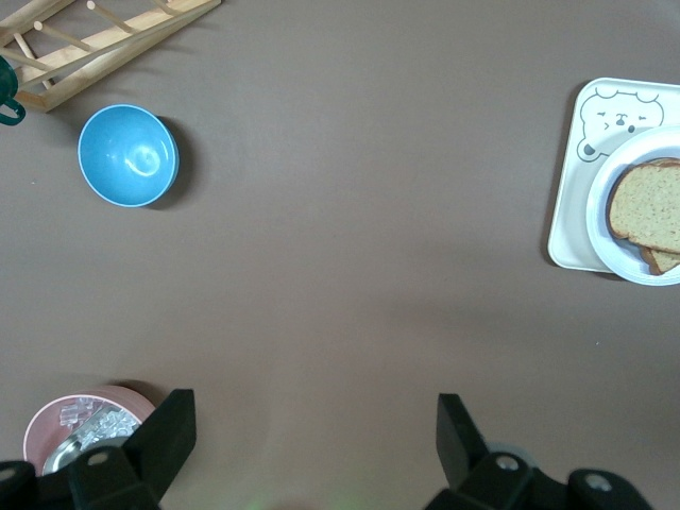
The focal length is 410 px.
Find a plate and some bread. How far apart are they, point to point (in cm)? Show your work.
Plate: pixel (660, 142), depth ≈ 56.4 cm
Bread: pixel (643, 211), depth ≈ 54.1 cm
Gap across the image ≈ 10.6 cm
Depth gap = 56.4 − 54.1 = 2.3 cm
Total distance = √(gap across the image² + depth gap²) = √(10.6² + 2.3²) = 10.8 cm
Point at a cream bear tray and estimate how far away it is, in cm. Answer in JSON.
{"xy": [614, 108], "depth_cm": 57.3}
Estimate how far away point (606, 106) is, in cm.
57.3
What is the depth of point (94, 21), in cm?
57.4
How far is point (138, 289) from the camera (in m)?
0.640
